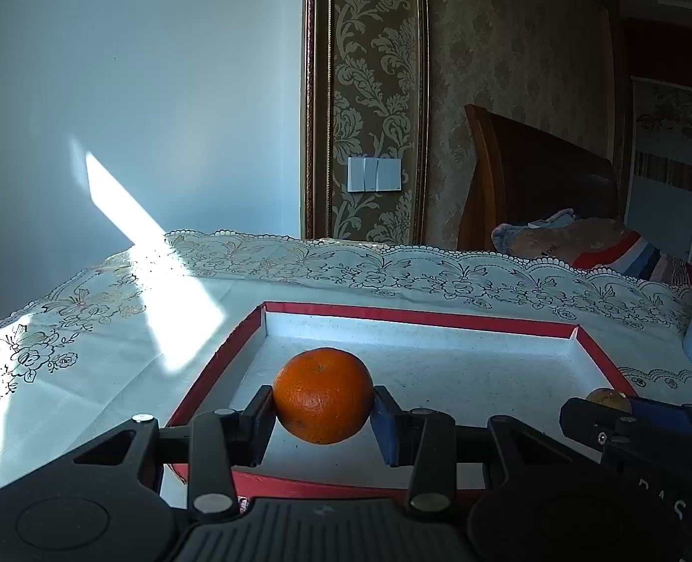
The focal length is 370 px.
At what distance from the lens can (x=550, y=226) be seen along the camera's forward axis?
4.334ft

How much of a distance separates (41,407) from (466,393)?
0.34m

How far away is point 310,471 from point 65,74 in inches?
33.81

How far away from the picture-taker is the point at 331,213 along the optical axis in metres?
0.92

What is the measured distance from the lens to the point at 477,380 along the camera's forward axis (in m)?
0.29

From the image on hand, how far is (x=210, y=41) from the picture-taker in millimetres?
668

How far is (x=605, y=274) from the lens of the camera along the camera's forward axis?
0.55 metres

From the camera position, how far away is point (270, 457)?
0.21 meters

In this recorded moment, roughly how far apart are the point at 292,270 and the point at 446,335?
10.28 inches

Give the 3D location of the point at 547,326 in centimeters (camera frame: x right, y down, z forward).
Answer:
(19.7, 4.1, 32.1)

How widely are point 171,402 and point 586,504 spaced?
0.874ft

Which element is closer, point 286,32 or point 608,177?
point 286,32

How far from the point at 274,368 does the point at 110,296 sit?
0.902ft

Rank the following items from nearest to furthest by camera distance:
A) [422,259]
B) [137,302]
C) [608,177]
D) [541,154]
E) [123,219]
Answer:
[137,302]
[422,259]
[123,219]
[541,154]
[608,177]

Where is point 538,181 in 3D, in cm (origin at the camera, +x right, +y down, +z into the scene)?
(78.2, -41.1, 132.9)

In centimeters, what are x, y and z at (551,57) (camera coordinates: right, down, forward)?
(103.8, -112.3, 138.9)

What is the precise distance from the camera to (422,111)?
38.38 inches

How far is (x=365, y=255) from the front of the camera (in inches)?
22.87

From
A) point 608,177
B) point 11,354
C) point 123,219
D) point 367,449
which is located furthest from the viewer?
point 608,177

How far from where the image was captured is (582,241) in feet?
3.86

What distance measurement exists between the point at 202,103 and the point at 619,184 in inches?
117.56

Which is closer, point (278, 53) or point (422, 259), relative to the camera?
point (422, 259)

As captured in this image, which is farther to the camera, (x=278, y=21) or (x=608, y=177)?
(x=608, y=177)
